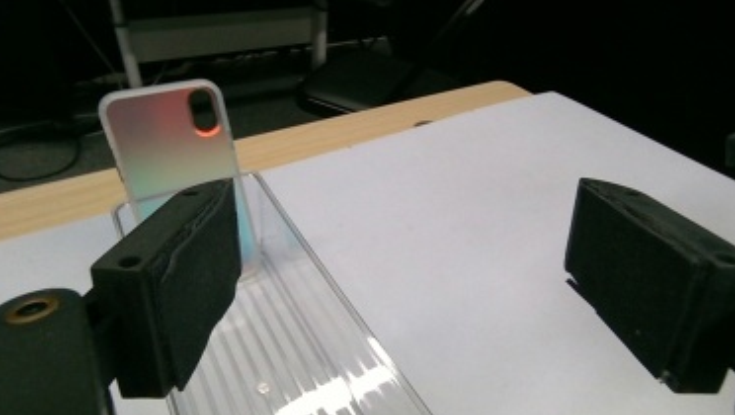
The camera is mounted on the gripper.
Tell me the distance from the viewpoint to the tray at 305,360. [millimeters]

289

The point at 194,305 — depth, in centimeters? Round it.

8

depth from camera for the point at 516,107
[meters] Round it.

0.62

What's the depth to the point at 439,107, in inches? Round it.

25

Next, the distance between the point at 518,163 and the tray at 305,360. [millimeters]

349

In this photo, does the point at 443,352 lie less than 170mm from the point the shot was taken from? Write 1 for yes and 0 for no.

0

